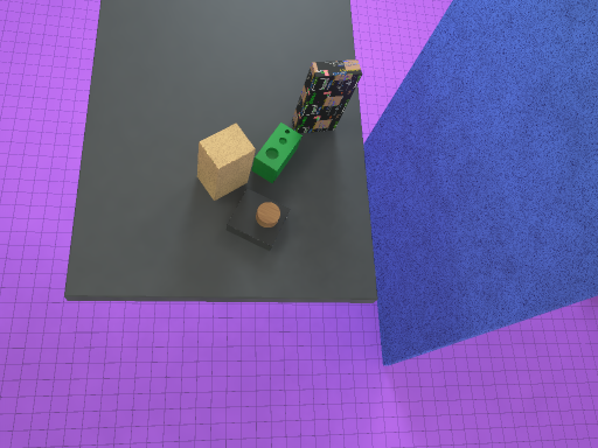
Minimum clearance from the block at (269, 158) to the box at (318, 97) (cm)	2.5
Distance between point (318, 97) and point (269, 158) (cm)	13.1
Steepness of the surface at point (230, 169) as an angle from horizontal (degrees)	89
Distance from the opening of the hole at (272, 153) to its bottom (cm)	0.9
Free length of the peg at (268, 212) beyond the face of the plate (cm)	1.9
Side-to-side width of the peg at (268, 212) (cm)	3.8
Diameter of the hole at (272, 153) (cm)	2.2
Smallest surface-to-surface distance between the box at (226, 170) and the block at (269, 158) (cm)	2.0
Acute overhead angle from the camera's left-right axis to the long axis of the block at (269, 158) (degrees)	60
